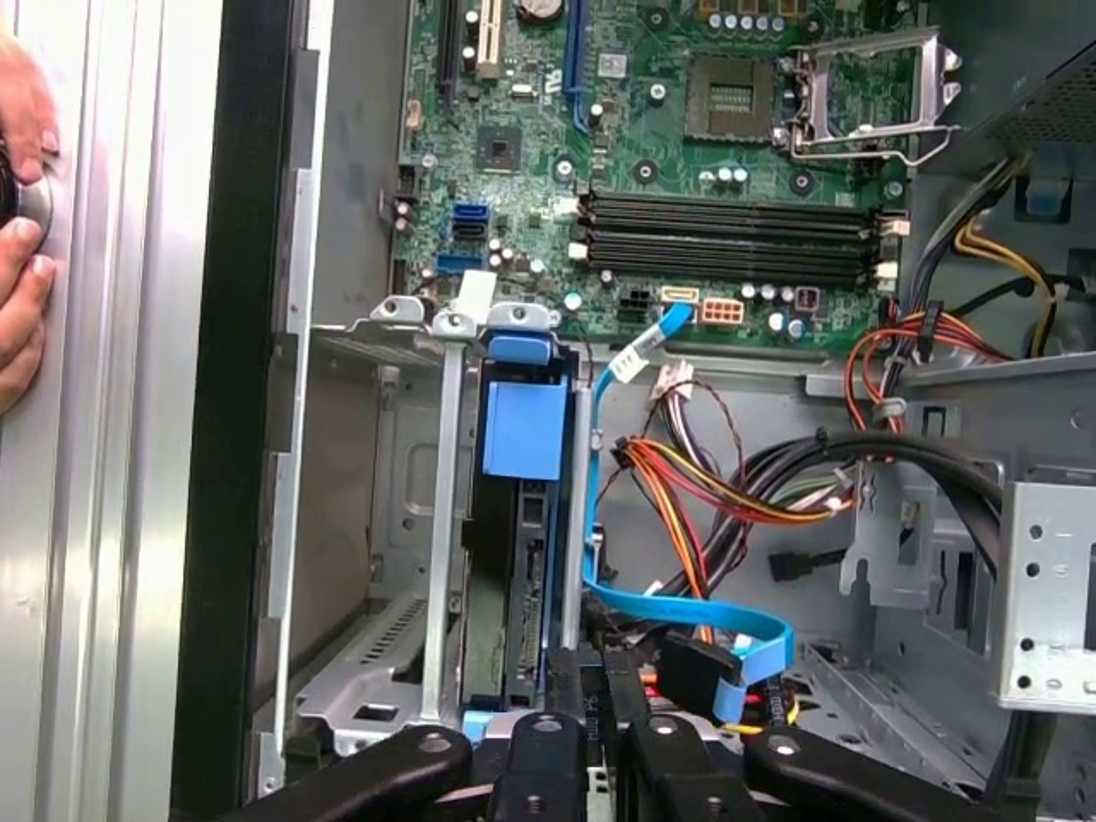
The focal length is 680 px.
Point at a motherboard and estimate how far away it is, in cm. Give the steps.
Location: (600, 158)
Opposite edges: (399, 176), (906, 176)
Apparent span = 906 - 399 = 507 px
Physical span: about 24.4 cm
Distance = focal length * physical span / apparent span = 680 * 24.4 / 507 = 32.7 cm
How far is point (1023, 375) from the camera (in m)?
0.226
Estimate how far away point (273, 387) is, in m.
0.179
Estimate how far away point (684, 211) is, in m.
0.322
